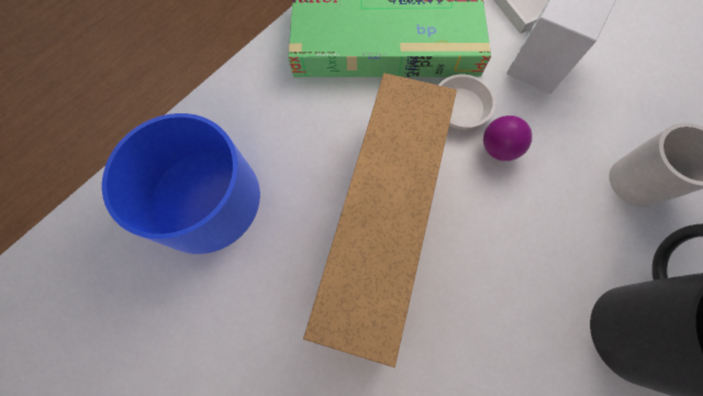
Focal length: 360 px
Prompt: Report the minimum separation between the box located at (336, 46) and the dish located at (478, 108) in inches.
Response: 0.3 inches

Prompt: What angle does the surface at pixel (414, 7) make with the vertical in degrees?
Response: 90°

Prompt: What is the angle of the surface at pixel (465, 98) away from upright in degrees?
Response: 90°

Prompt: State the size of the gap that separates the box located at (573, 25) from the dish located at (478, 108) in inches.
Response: 1.5 inches

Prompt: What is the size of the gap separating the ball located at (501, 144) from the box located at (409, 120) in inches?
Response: 1.6 inches

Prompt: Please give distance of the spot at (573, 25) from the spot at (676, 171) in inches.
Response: 5.7 inches

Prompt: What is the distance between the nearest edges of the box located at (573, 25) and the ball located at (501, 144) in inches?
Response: 2.5 inches

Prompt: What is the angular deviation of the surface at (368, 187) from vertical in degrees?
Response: 90°

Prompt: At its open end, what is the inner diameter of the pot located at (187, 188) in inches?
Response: 3.9 inches

